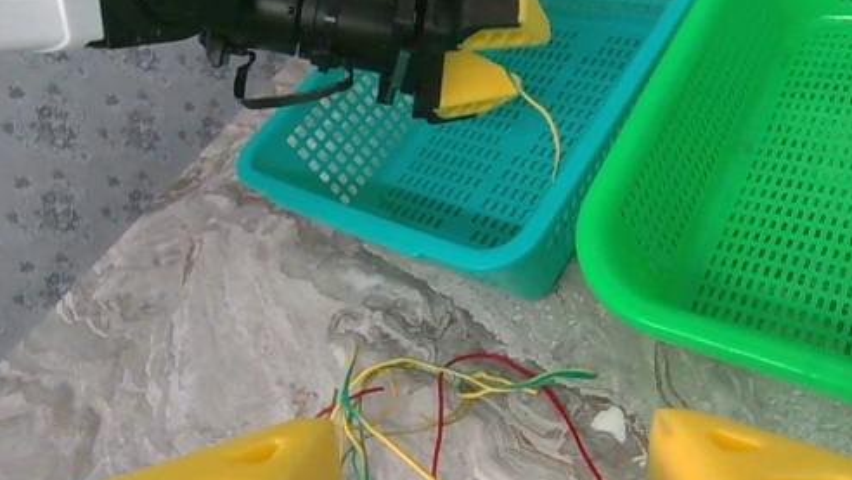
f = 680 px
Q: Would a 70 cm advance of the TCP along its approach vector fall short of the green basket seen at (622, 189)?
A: no
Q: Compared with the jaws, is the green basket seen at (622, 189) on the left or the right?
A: right
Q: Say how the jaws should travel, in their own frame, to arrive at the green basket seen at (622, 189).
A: 7.6 cm to the right, 8.9 cm down, 27.1 cm forward
